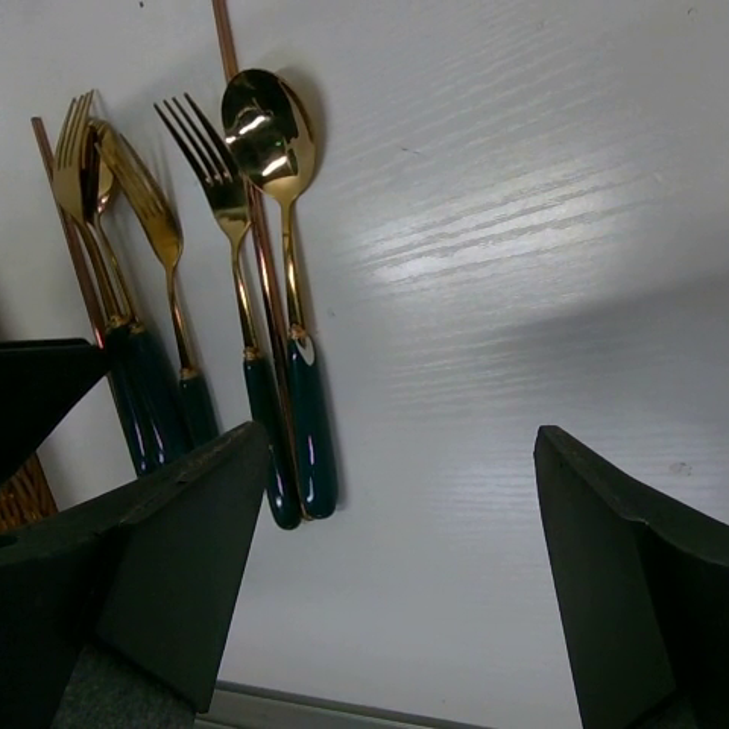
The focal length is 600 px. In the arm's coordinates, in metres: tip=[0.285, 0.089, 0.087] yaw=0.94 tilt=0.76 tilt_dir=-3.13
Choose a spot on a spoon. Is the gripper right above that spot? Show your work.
Spoon: at (272, 145)
Where the gripper would land: (510, 363)
Offset right in the image ~ -0.088 m
Offset up in the image ~ 0.075 m
Image right, in the arm's axes = (cos(yaw), sin(yaw)) = (cos(0.94), sin(0.94)) = (0.590, 0.808)
Image up, in the arm's axes = (-sin(yaw), cos(yaw)) = (-0.808, 0.590)
Move = offset right * image right + offset up * image up = -0.088 * (0.590, 0.808) + 0.075 * (-0.808, 0.590) = (-0.113, -0.027) m
Target = tip + move = (0.285, 0.089) + (-0.113, -0.027) = (0.172, 0.062) m
Distance to move = sqrt((-0.113)**2 + (-0.027)**2) = 0.116 m
Lined up (within 0.02 m)? 0.116 >= 0.02, so no
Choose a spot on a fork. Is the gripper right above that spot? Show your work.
Fork: at (204, 151)
Where the gripper would land: (510, 363)
Offset right in the image ~ -0.136 m
Offset up in the image ~ 0.074 m
Image right, in the arm's axes = (cos(yaw), sin(yaw)) = (cos(0.94), sin(0.94)) = (0.590, 0.808)
Image up, in the arm's axes = (-sin(yaw), cos(yaw)) = (-0.808, 0.590)
Move = offset right * image right + offset up * image up = -0.136 * (0.590, 0.808) + 0.074 * (-0.808, 0.590) = (-0.140, -0.066) m
Target = tip + move = (0.285, 0.089) + (-0.140, -0.066) = (0.145, 0.023) m
Distance to move = sqrt((-0.140)**2 + (-0.066)**2) = 0.155 m
Lined up (within 0.02 m)? 0.155 >= 0.02, so no
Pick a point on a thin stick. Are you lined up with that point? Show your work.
Thin stick: at (72, 242)
Where the gripper would land: (510, 363)
Offset right in the image ~ -0.240 m
Offset up in the image ~ 0.033 m
Image right, in the arm's axes = (cos(yaw), sin(yaw)) = (cos(0.94), sin(0.94)) = (0.590, 0.808)
Image up, in the arm's axes = (-sin(yaw), cos(yaw)) = (-0.808, 0.590)
Move = offset right * image right + offset up * image up = -0.240 * (0.590, 0.808) + 0.033 * (-0.808, 0.590) = (-0.168, -0.174) m
Target = tip + move = (0.285, 0.089) + (-0.168, -0.174) = (0.117, -0.085) m
Distance to move = sqrt((-0.168)**2 + (-0.174)**2) = 0.242 m
Lined up (within 0.02 m)? 0.242 >= 0.02, so no
